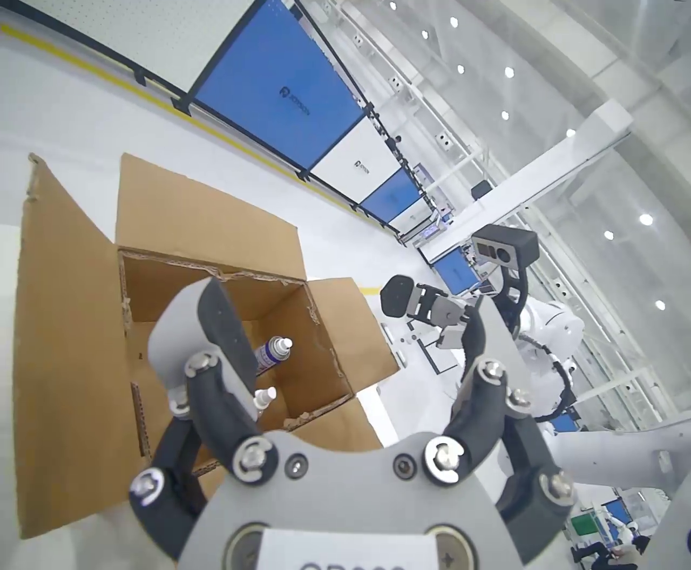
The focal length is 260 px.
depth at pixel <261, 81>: 1.98 m.
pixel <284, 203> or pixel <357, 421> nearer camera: Pixel <357, 421>.
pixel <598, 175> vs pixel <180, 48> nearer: Pixel <180, 48>.
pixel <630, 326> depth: 4.99 m.
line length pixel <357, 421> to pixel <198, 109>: 2.63 m.
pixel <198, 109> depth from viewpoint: 2.02 m.
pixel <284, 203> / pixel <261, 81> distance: 0.97 m.
